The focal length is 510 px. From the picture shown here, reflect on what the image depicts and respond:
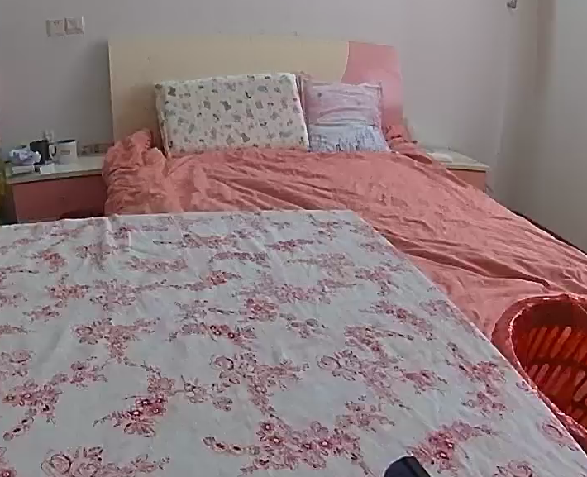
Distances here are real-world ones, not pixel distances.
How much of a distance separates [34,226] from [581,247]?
3073mm

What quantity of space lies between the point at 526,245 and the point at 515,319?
1146 millimetres

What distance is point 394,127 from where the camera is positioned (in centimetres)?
266.6

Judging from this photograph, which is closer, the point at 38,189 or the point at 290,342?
the point at 290,342

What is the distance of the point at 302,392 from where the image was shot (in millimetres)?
336

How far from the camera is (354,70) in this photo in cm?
258.6

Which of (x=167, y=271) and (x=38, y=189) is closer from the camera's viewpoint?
(x=167, y=271)

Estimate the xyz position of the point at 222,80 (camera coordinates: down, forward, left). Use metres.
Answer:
(-0.735, 2.276, 0.296)

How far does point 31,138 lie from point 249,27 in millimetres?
1218

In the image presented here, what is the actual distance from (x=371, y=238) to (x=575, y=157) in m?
2.824

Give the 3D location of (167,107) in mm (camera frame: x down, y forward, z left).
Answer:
(-589, 2169, 532)

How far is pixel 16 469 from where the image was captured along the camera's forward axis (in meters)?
0.233

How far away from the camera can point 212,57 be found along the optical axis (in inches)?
91.87

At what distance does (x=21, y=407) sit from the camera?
28.5 cm

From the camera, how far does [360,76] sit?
102.37 inches

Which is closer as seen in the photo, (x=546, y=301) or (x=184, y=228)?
(x=546, y=301)

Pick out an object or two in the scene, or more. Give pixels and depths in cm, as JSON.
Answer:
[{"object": "pale headboard", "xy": [223, 56], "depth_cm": 235.0}]

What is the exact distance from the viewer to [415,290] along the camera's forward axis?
505 mm
